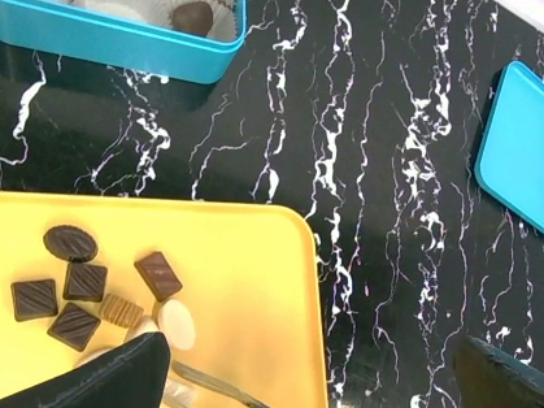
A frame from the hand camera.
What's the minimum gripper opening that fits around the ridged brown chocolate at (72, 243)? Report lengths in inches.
1 inch

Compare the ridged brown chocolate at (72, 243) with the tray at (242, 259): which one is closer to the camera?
the ridged brown chocolate

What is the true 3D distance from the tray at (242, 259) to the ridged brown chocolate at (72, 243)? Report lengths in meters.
0.13 meters

